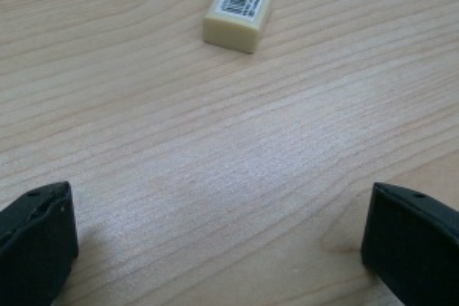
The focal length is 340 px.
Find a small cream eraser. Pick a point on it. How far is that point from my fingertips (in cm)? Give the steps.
Where the fingertips would meet: at (215, 201), depth ≈ 11.4 cm
Small cream eraser: at (238, 13), depth ≈ 13.2 cm
Forward = object depth − fingertip depth = 13.2 − 11.4 = 1.8 cm
Right of the fingertips ≈ 1.1 cm
Down from the fingertips ≈ -7.3 cm
Total distance = √(forward² + right² + down²) = √(1.8² + 1.1² + (-7.3)²) = 7.6 cm
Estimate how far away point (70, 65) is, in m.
0.136
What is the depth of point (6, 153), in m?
0.116
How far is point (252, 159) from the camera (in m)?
0.116
